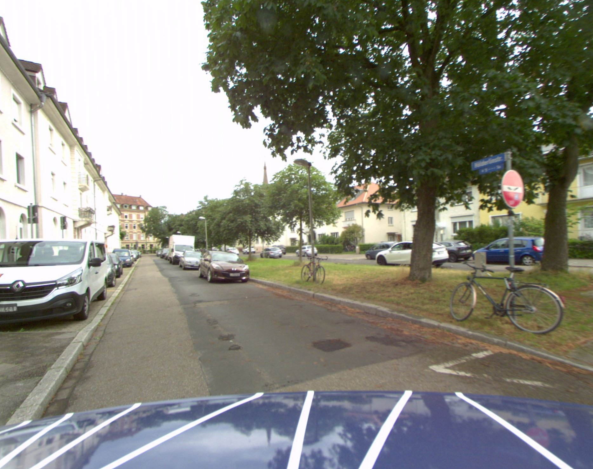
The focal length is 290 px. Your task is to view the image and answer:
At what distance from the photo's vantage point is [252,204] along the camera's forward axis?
83.0ft

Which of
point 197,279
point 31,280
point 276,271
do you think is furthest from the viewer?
point 276,271

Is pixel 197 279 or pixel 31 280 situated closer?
pixel 31 280

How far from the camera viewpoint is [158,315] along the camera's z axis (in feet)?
24.8

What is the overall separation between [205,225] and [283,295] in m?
26.1

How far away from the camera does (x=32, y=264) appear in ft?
25.0

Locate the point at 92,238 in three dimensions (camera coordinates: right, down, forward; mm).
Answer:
(-22314, 484, 32997)

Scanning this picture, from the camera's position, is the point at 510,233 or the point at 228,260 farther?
the point at 510,233

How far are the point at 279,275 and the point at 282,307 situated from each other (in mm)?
7016

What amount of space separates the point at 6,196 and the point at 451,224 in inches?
1269

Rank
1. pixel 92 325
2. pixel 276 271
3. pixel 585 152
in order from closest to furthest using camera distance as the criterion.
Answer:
pixel 92 325 < pixel 585 152 < pixel 276 271

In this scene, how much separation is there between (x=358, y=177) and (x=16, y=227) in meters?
16.4

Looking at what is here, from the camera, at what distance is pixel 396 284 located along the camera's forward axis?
28.1ft

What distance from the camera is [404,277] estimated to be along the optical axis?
28.3ft

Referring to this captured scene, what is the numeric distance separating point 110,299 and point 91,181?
99.3 feet

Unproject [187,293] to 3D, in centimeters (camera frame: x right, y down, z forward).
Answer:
(-403, 221, 1090)

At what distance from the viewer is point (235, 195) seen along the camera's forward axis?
27.1 metres

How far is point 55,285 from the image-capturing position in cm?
618

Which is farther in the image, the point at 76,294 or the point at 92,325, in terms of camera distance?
the point at 92,325

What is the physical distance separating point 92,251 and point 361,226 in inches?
1362

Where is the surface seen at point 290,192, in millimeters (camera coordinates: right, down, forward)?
(-302, -2333, 16385)

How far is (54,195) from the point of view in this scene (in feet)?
66.3

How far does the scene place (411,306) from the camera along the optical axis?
653 cm
